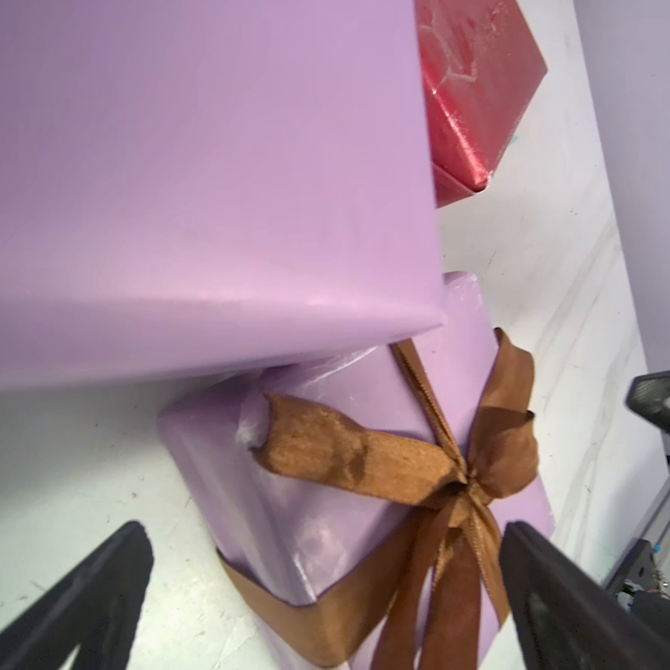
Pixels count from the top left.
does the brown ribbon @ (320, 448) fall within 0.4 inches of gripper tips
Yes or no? no
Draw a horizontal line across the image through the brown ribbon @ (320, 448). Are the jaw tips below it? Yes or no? yes
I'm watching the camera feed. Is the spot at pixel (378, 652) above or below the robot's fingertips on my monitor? below
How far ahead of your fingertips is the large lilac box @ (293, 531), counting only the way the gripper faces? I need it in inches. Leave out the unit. 0.4
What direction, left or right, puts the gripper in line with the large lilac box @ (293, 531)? left
